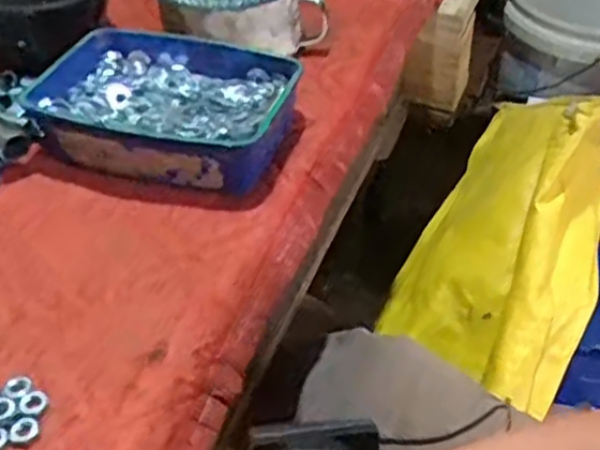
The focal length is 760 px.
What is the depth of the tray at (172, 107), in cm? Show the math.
Edges: (30, 87), (288, 133)
Physical size ≈ 22.8 cm
Apparent size = √((288 - 30)² + (133 - 87)²) = 262 px
Depth = focal length × physical size / apparent size = 760 × 22.8 / 262 = 66.1 cm
